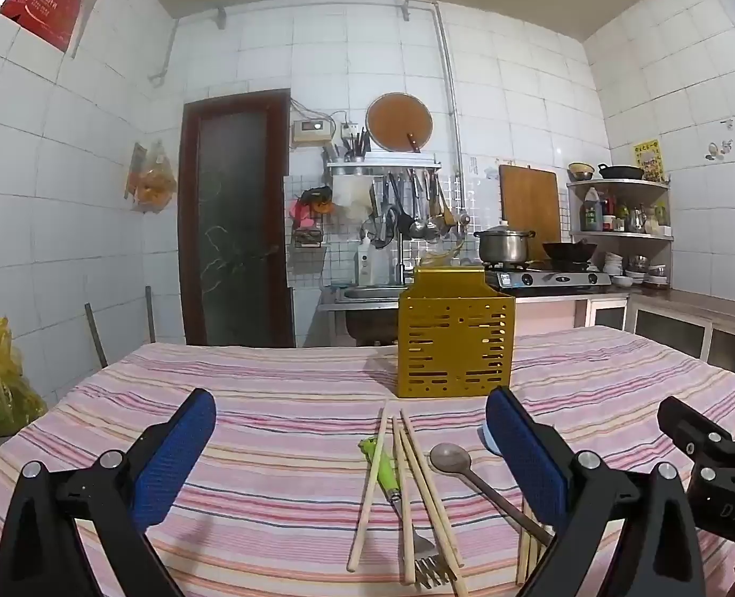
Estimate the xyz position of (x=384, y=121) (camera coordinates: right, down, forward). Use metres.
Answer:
(0.103, -0.969, 1.622)

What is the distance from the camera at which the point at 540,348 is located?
0.545m

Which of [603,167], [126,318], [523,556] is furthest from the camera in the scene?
[603,167]

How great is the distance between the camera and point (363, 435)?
0.320 meters

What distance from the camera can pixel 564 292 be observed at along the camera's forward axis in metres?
1.284

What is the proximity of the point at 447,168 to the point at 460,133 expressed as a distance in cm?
24.6

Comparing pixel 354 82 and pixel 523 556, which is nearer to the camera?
pixel 523 556

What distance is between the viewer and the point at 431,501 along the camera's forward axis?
8.37 inches

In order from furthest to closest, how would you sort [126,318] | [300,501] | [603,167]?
1. [603,167]
2. [126,318]
3. [300,501]

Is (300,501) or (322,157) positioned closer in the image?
(300,501)

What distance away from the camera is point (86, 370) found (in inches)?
39.92

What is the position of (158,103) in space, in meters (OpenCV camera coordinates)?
(-1.280, -1.228, 1.478)

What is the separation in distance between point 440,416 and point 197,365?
1.264ft

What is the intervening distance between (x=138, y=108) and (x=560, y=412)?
2.241m

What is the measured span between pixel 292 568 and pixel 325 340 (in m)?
1.631

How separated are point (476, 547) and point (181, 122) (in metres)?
2.161

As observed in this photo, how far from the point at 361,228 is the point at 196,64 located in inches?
59.99

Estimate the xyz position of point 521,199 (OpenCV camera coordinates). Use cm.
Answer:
(92.5, -58.7, 175.0)

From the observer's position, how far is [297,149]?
161.9 cm

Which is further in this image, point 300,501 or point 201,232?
point 201,232

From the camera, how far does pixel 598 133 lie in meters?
1.774

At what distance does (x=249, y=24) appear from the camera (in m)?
1.460

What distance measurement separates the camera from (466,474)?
0.240 meters
